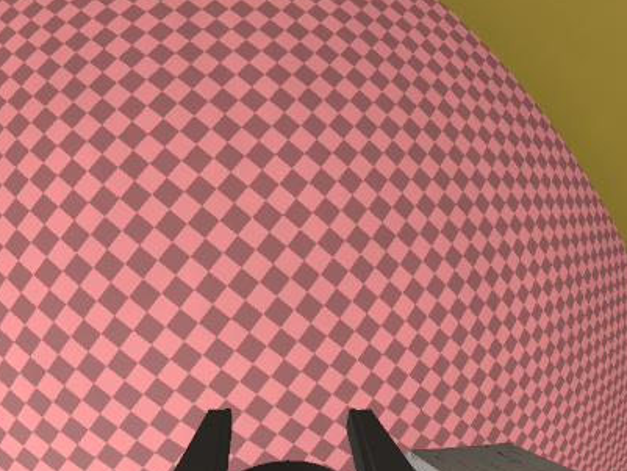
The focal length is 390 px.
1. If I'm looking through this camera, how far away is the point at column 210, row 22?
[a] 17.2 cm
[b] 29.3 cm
[a] 17.2 cm
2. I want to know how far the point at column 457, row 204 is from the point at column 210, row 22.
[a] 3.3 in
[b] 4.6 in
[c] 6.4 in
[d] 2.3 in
[c] 6.4 in
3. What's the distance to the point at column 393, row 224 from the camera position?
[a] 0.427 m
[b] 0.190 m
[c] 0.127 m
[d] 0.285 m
[b] 0.190 m
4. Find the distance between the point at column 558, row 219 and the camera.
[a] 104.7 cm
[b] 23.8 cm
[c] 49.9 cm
[b] 23.8 cm
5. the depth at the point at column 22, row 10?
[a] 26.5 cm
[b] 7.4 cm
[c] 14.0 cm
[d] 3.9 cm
[c] 14.0 cm
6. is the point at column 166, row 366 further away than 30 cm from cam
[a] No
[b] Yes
[a] No
